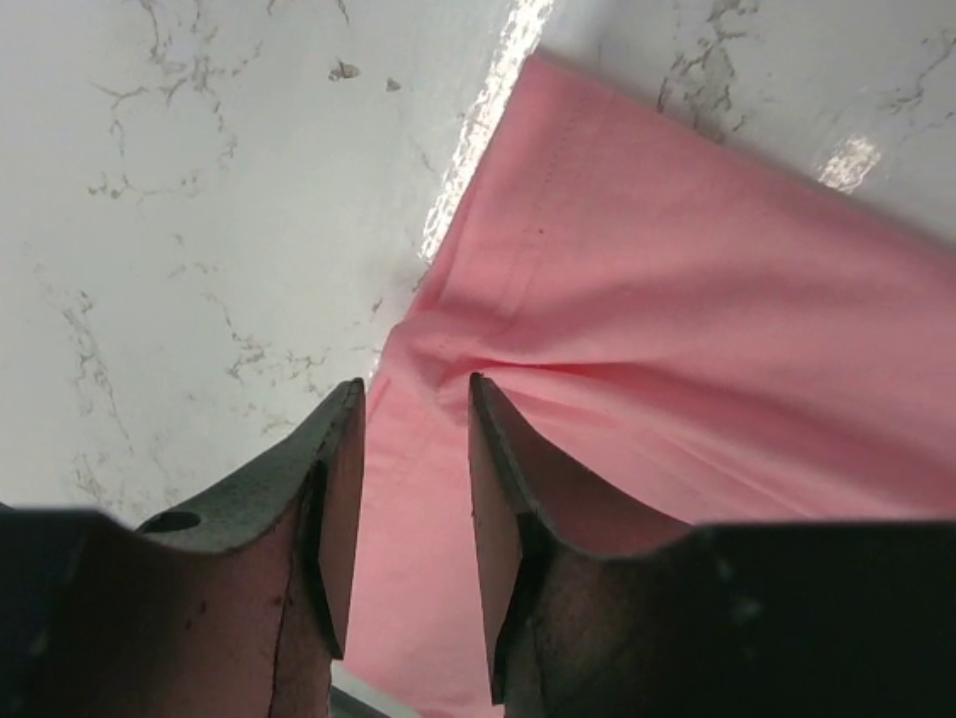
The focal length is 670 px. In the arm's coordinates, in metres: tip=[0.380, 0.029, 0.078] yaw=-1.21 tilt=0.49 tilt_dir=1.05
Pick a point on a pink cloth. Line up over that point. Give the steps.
Pink cloth: pixel (727, 336)
Where the gripper would land: (480, 282)
Gap right in the image ≈ 0.071 m
Gap up in the image ≈ -0.008 m
Image right, in the arm's axes = (cos(yaw), sin(yaw)) = (cos(-1.21), sin(-1.21)) = (0.353, -0.936)
Image up, in the arm's axes = (-sin(yaw), cos(yaw)) = (0.936, 0.353)
Move = gap right × image right + gap up × image up = 0.071 × (0.353, -0.936) + (-0.008) × (0.936, 0.353) = (0.018, -0.069) m
Target = tip + move = (0.380, 0.029) + (0.018, -0.069) = (0.398, -0.040) m
Length of the move = √(0.018² + (-0.069)²) = 0.071 m
Already lined up (within 0.02 m)? 0.071 ≥ 0.02, so no
